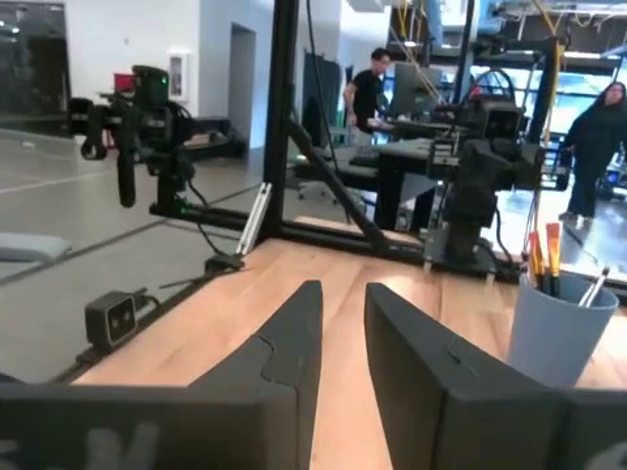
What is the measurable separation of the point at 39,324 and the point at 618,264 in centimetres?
414.2

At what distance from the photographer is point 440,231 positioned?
34.29 inches

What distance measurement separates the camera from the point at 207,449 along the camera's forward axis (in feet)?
0.11

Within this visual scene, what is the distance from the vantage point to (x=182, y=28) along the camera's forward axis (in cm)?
509.6

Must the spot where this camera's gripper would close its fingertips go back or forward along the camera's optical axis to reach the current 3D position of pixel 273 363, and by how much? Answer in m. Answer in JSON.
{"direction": "back", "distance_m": 0.044}

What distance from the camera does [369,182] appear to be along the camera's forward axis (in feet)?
4.36

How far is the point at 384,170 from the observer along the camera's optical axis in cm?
129.6

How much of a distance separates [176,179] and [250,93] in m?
5.25

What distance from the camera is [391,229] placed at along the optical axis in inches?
52.76

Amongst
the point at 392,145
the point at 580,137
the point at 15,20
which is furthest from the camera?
the point at 15,20

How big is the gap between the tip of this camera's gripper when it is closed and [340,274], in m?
0.60

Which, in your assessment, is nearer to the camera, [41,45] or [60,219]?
[60,219]

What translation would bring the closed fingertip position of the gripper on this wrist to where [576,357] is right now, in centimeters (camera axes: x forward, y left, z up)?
(29.2, -24.2, -9.7)

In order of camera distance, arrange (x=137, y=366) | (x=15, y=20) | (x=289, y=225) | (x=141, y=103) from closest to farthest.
(x=137, y=366), (x=141, y=103), (x=289, y=225), (x=15, y=20)

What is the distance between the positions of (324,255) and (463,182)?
0.29 m

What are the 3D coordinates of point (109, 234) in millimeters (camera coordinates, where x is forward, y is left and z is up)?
(2998, 1462, 4)

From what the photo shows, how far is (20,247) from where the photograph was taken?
711mm

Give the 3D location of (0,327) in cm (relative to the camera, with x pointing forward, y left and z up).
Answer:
(182.9, 137.9, -40.6)

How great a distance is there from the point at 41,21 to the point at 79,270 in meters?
4.31

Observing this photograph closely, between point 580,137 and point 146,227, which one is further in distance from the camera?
point 580,137

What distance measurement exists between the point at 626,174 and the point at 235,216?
5.89 m

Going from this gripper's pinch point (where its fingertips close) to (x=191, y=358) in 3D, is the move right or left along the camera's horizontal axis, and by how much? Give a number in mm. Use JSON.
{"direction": "left", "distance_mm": 140}

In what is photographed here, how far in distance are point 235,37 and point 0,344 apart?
16.103ft

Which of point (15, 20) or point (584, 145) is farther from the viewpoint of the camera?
point (15, 20)

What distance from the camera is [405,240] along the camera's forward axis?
33.36 inches

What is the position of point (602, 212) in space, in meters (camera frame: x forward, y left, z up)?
(5.245, -3.592, 0.283)

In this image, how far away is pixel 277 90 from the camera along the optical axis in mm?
756
